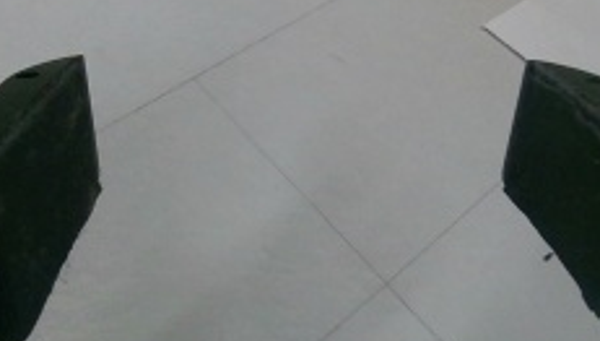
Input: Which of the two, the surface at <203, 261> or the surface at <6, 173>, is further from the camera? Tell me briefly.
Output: The surface at <203, 261> sits farther back.
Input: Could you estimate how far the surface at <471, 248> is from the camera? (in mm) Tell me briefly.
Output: Around 166 mm.
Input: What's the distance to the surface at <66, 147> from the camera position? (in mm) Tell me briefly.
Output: Looks like 91 mm.
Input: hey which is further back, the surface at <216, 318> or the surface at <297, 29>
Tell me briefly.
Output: The surface at <297, 29>.
